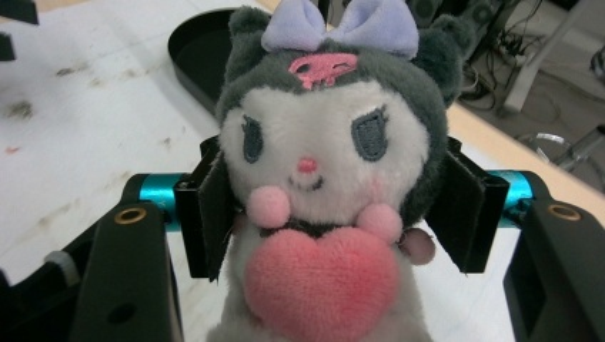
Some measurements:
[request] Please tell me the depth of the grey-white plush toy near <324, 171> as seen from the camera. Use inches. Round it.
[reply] Roughly 3 in.
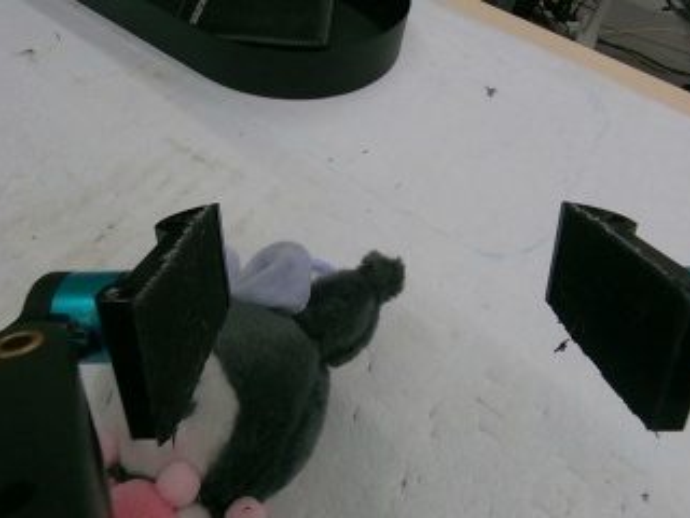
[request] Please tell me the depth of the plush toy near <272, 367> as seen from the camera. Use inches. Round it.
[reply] Roughly 6 in.
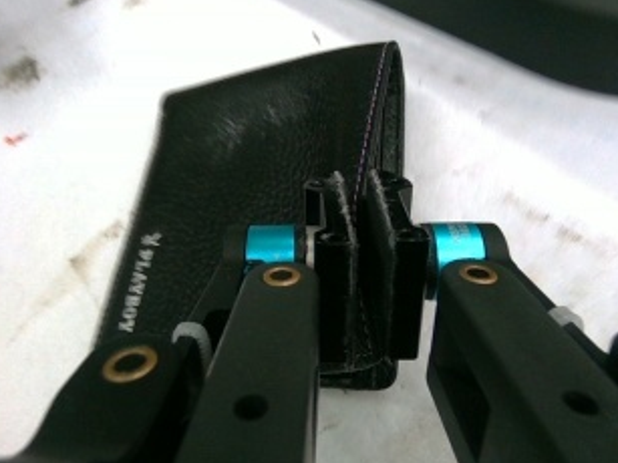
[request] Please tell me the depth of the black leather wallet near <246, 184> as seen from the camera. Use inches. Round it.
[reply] Roughly 5 in.
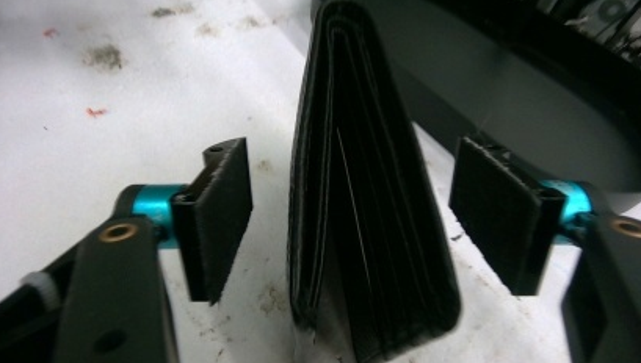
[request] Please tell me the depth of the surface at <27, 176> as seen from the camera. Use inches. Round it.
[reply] Roughly 7 in.
